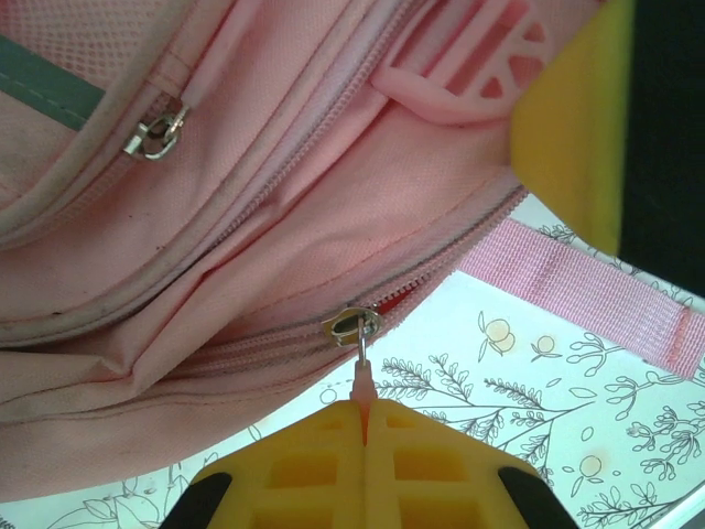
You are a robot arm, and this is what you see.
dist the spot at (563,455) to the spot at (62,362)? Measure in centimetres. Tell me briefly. Somewhere around 17.9 centimeters.
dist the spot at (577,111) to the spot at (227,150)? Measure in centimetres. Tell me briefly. Somewhere around 8.0 centimeters.
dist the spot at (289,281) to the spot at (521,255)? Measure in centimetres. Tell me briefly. Somewhere around 9.0 centimeters.
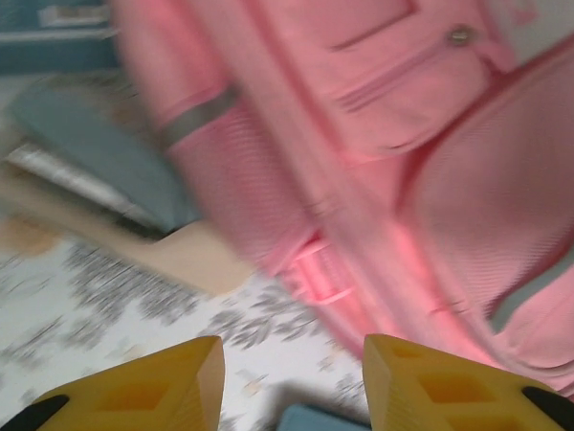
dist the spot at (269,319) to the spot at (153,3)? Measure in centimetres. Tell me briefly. Somewhere around 18.1 centimeters.
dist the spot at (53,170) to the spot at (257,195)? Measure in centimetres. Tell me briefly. Somewhere around 10.8 centimeters.
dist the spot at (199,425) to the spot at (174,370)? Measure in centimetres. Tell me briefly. Somewhere around 1.1 centimeters.
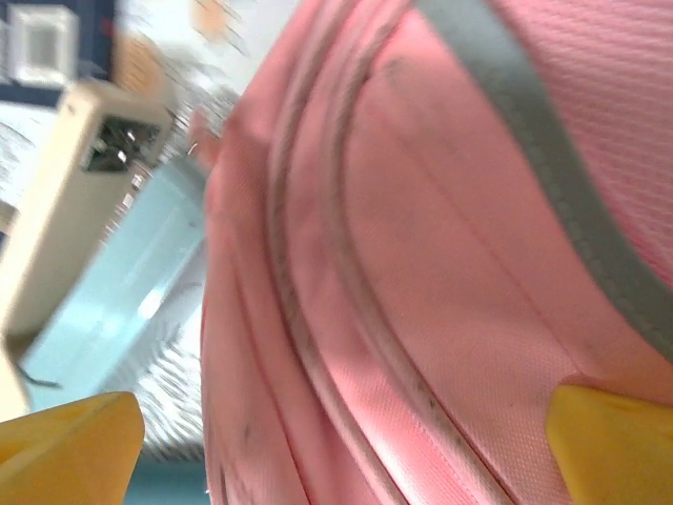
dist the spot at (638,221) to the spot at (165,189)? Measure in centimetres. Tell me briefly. Somewhere around 11.7 centimeters.
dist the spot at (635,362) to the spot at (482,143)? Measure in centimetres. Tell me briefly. Somewhere around 5.3 centimeters.
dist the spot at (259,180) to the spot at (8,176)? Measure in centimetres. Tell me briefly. Somewhere around 16.3 centimeters.
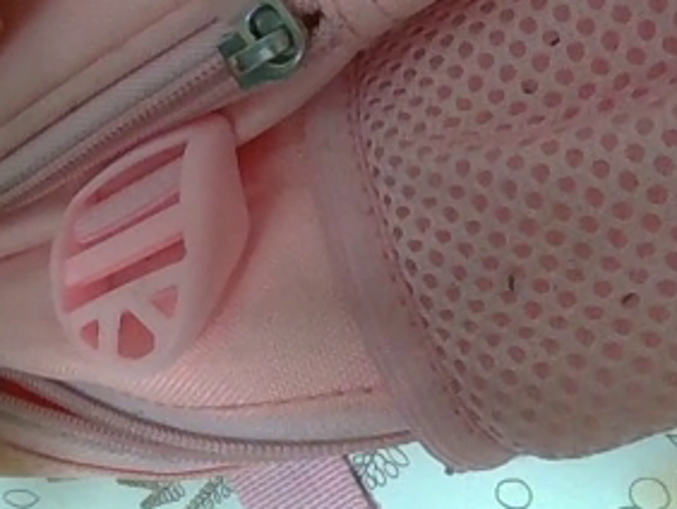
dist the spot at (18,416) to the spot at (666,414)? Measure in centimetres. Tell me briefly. Somewhere around 11.2 centimeters.
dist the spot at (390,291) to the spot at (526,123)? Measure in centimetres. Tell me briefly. Somewhere around 2.9 centimeters.
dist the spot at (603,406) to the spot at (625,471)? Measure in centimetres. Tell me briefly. Somewhere around 4.5 centimeters.
